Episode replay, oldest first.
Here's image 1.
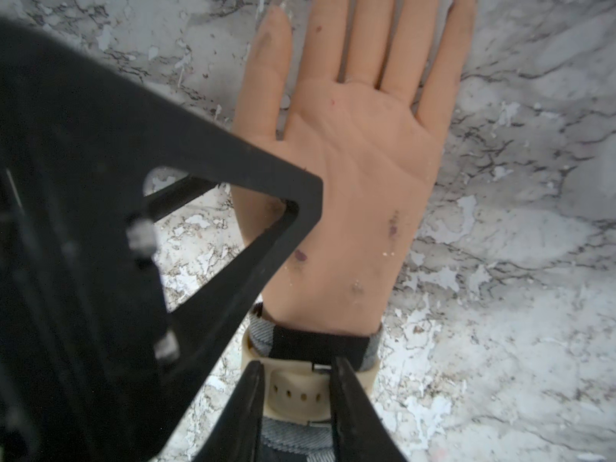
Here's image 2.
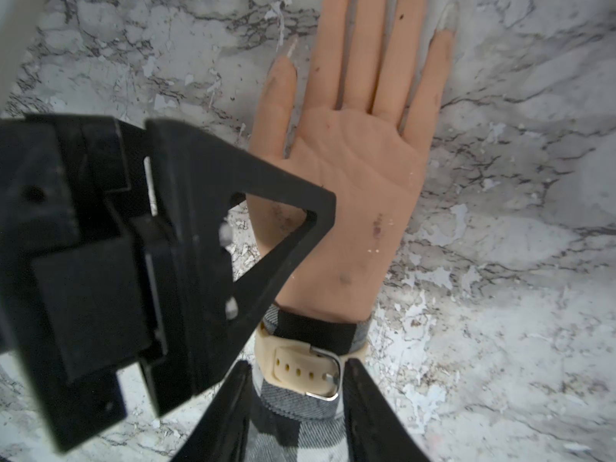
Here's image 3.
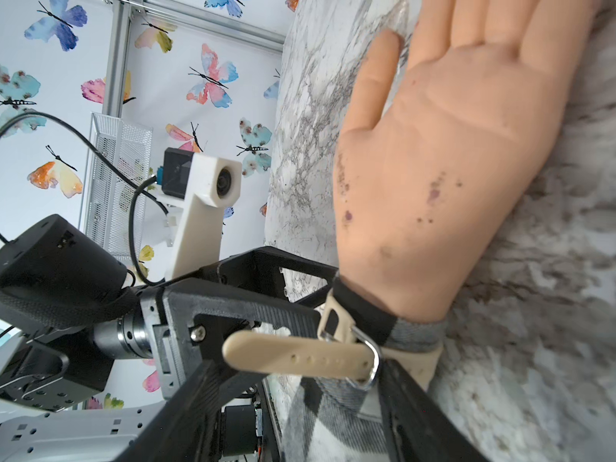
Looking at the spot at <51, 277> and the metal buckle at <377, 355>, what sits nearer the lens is the metal buckle at <377, 355>.
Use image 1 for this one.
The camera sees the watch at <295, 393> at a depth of 0.09 m.
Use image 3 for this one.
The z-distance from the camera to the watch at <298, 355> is 0.08 m.
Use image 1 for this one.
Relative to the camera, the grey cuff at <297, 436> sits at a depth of 0.09 m.
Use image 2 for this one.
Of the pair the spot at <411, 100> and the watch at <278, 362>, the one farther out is the spot at <411, 100>.
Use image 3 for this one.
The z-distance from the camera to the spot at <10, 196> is 0.56 m.
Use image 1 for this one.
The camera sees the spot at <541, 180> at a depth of 0.13 m.
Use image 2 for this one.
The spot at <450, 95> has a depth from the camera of 0.15 m.
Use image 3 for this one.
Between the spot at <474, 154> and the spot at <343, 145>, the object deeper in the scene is the spot at <343, 145>.
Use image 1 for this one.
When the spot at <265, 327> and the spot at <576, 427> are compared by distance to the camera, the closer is the spot at <265, 327>.
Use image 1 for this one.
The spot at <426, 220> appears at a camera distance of 0.14 m.
